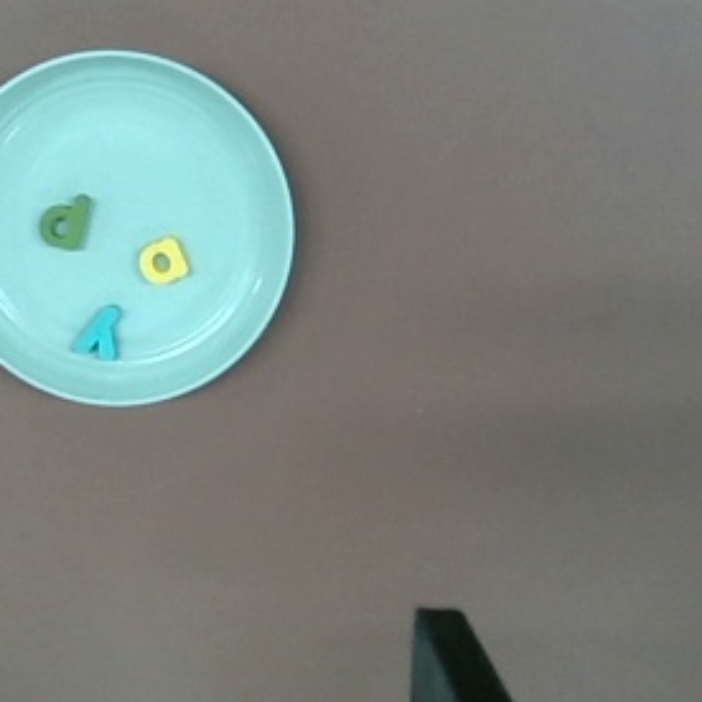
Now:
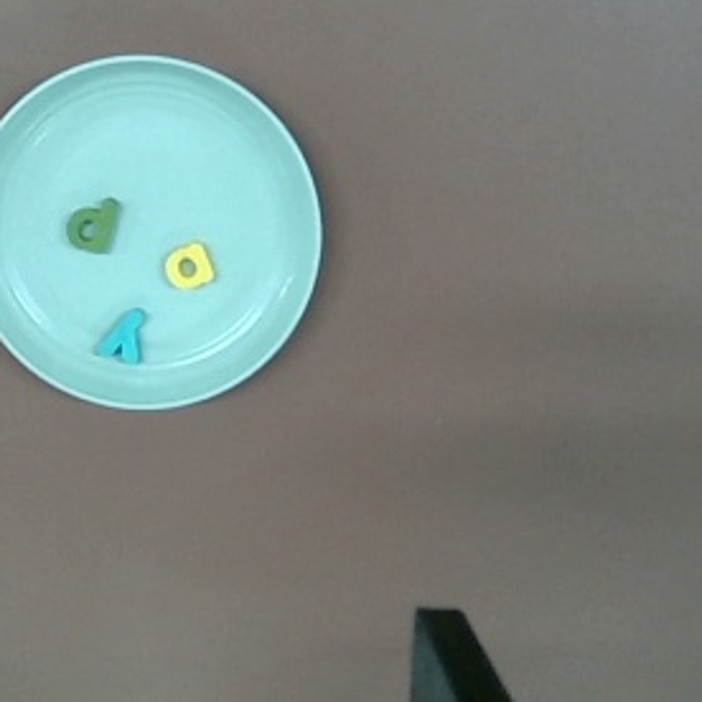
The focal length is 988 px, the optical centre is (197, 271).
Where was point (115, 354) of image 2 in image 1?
[92, 351]
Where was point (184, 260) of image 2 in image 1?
[158, 255]
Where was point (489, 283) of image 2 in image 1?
[465, 271]
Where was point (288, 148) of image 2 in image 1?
[259, 141]
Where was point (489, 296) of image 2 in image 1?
[465, 284]
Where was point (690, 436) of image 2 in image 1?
[672, 420]
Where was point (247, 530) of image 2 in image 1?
[230, 524]
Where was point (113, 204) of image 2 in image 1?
[85, 201]
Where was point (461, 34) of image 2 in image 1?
[430, 21]
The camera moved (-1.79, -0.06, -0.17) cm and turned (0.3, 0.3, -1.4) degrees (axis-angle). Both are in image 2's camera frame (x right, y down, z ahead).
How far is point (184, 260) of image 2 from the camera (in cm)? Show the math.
In image 1: (158, 255)
Lens distortion: small
With the camera's turn undone = (158, 255) rotated by (-0.3, -0.3, 1.4) degrees = (153, 259)
Shift in x = 153 - 184 = -31 px
Pixels from centre = 153 - 197 = -44 px
Depth = (focal length * move right - pixels from centre * move ahead) / shift = (988 * (-1.79) - (-44) * (-0.17)) / (-31) = (-1768.52 - 7.48) / (-31) = -1776 / (-31) = 57.3 cm
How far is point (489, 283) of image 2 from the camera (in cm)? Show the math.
In image 1: (465, 271)
Lens distortion: small
With the camera's turn undone = (465, 271) rotated by (-0.3, -0.3, 1.4) degrees = (459, 283)
Shift in x = 459 - 489 = -30 px
Pixels from centre = 459 - 197 = 262 px
Depth = (focal length * move right - pixels from centre * move ahead) / shift = (988 * (-1.79) - 262 * (-0.17)) / (-30) = (-1768.52 - (-44.54)) / (-30) = -1723.98 / (-30) = 57.5 cm
